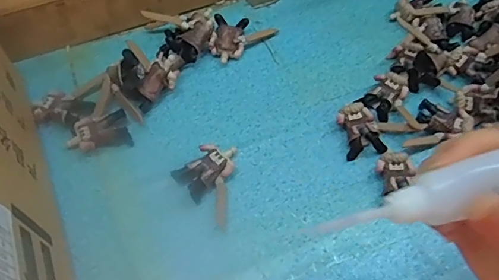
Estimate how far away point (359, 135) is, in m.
0.397
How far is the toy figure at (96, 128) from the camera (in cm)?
40.8
